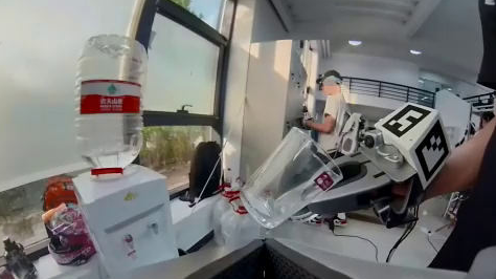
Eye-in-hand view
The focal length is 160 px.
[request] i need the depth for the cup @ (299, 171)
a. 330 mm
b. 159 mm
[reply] b
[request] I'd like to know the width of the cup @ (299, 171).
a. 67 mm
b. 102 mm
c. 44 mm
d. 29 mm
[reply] a
